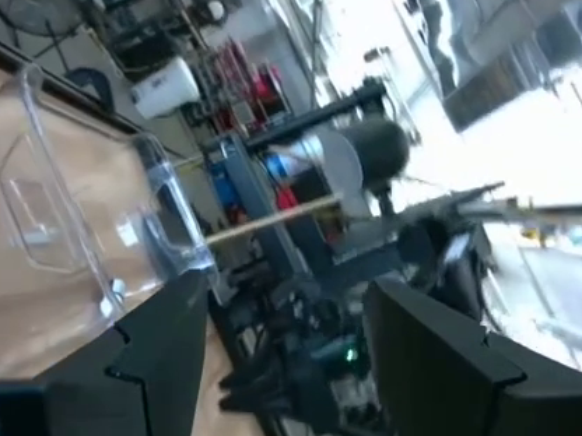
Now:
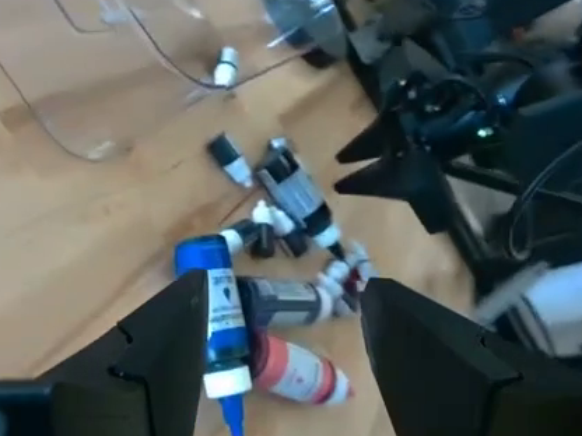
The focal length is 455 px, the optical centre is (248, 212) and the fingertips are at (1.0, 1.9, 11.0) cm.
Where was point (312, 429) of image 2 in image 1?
out of view
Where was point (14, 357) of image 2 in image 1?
out of view
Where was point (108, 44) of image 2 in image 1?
[33, 263]
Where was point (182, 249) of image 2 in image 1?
out of view
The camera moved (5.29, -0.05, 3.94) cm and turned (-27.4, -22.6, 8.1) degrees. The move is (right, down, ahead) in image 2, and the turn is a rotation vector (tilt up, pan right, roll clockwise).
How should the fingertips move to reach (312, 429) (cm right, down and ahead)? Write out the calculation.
In image 1: out of view, so can't triangulate
Estimated depth ≈ 28.1 cm
Right of the camera = (x − centre x) × depth / focal length = (312 − 248) × 28.1 / 455 = 4.0 cm
Down from the camera = (y − centre y) × depth / focal length = (429 − 212) × 28.1 / 455 = 13.4 cm
From the fingertips = (right, down, depth) − fingertips = (4.0, 13.4, 28.1) − (1.0, 1.9, 11.0) = (3.0, 11.5, 17.1) cm
Between the fingers? no
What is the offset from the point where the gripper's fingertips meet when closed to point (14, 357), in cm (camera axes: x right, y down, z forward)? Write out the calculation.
In image 1: out of view, so can't triangulate
Estimated depth ≈ 18.6 cm
Right of the camera ≈ -9.7 cm
Down from the camera ≈ 6.0 cm
From the fingertips = (right, down, depth) − fingertips = (-9.7, 6.0, 18.6) − (1.0, 1.9, 11.0) = (-10.7, 4.1, 7.6) cm
Between the fingers? no
